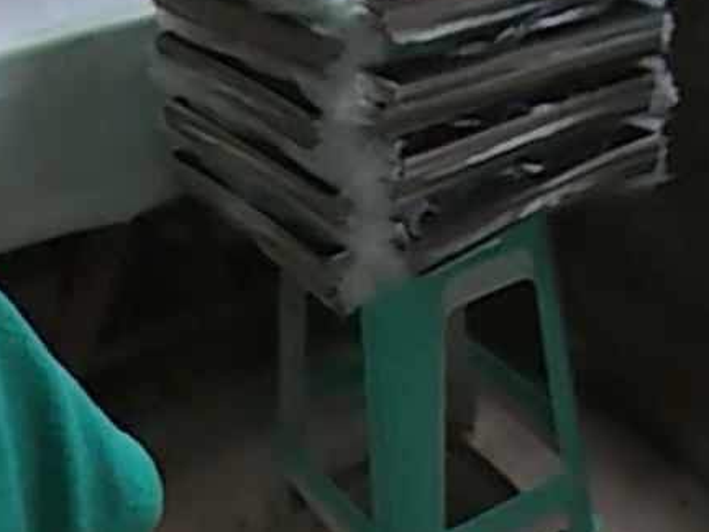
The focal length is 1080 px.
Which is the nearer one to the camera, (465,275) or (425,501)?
(465,275)

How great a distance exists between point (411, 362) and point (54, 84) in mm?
655

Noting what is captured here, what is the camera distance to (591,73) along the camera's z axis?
1.179 metres

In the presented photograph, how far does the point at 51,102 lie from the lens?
5.011 feet

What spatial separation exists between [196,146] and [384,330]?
329 mm

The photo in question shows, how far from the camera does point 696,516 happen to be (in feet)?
5.573

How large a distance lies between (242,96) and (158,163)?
23.7cm

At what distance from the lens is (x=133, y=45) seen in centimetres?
140.2

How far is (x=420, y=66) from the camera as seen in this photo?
1063mm

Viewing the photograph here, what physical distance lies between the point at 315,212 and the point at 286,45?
184 mm

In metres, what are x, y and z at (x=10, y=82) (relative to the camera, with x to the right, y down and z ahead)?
(-0.492, -0.263, 1.563)

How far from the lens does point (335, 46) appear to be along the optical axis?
1041 mm

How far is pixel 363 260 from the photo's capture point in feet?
3.822

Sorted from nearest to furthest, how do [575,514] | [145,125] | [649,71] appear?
[649,71] < [145,125] < [575,514]

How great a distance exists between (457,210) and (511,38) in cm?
18.8

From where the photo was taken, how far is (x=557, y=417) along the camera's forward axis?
1.704 metres

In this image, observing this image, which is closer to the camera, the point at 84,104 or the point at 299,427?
the point at 84,104

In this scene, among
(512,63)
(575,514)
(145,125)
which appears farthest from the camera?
(575,514)

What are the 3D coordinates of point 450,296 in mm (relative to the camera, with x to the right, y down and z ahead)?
(118, 37, 1322)

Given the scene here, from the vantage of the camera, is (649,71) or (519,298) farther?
(519,298)

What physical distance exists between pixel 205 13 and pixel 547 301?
0.630m

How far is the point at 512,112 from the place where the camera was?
1128 millimetres

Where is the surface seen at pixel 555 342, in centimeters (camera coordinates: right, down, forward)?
(30.1, 11.4, 161.3)
